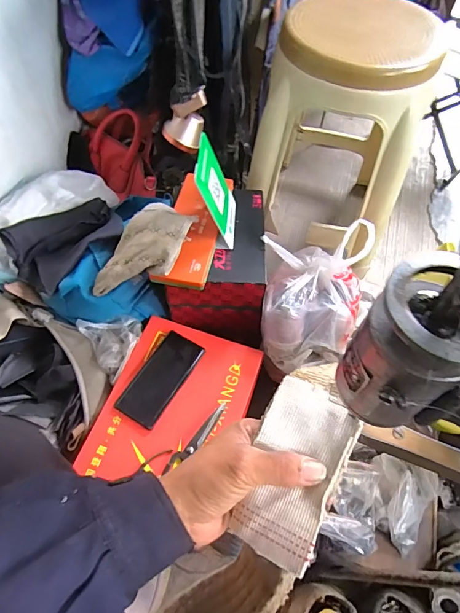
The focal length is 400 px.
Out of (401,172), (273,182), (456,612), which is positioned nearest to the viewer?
(456,612)

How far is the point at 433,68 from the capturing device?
61.4 centimetres

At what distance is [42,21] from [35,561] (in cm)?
83.4

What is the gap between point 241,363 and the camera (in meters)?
0.677

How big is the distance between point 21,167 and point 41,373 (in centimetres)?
40.9

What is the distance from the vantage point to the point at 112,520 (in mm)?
277

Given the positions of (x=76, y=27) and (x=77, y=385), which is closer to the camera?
(x=77, y=385)

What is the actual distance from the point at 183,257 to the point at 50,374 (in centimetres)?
28.4

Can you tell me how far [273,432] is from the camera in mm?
320

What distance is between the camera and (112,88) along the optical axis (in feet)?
2.521

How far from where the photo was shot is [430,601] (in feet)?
1.827

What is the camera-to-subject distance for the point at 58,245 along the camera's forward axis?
678 mm

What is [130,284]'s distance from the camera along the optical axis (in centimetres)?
67.2

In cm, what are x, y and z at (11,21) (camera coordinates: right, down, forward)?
(-35.7, -46.7, 65.1)

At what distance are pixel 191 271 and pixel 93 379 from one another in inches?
9.57

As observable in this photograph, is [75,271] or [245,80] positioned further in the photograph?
[245,80]

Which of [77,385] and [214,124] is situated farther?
[214,124]

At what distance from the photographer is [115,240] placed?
0.660 metres

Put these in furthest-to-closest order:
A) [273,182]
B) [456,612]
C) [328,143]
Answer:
[328,143], [273,182], [456,612]

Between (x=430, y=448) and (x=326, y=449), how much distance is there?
8.4 cm

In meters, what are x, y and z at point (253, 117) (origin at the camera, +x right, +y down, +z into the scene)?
(0.048, -0.391, 0.821)

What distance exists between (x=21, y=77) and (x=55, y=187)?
0.201m

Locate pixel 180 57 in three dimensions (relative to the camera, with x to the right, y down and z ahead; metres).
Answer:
(-0.076, -0.381, 0.606)
